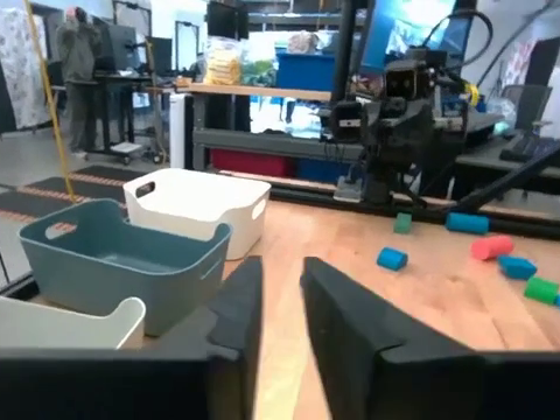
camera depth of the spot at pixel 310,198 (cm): 76.9
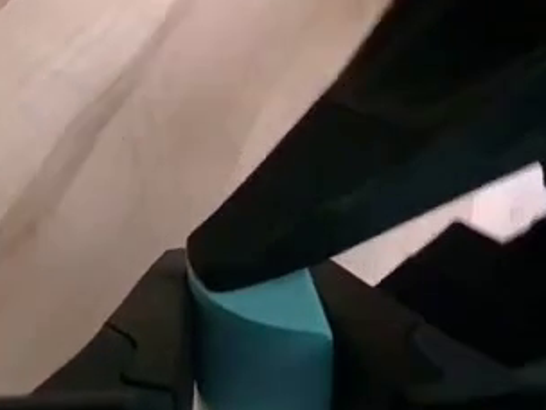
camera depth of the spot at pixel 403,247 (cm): 27.6
